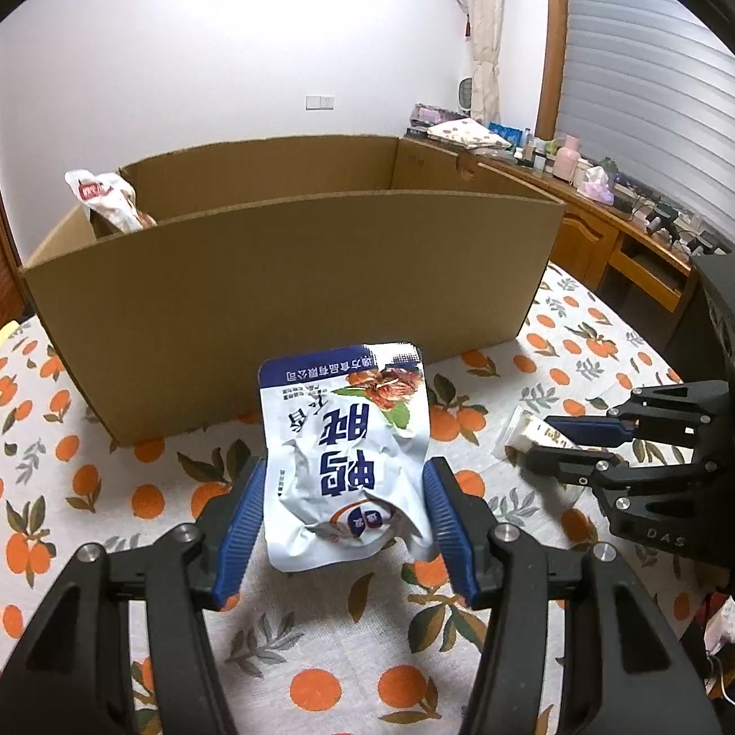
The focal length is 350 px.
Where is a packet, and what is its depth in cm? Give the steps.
Pixel: (347, 427)
Edge pixels: (267, 461), (425, 452)
Size in the image = sqrt((425 - 267)**2 + (461 - 452)**2) = 158 px
Actual size ~ 5.7 cm
Depth = focal length * actual size / size in the image = 350 * 5.7 / 158 = 12.6 cm
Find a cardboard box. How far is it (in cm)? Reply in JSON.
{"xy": [281, 246], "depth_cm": 13.1}
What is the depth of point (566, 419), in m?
0.177
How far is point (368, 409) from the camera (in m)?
0.127
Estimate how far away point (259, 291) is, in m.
0.142
